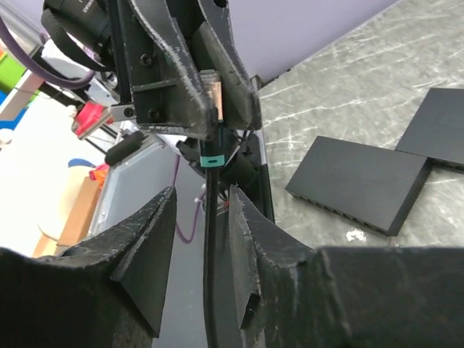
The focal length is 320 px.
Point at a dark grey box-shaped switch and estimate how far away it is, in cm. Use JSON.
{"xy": [372, 185], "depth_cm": 38.4}
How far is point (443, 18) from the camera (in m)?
0.484
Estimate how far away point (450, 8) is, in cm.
48.7
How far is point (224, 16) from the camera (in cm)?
15.6
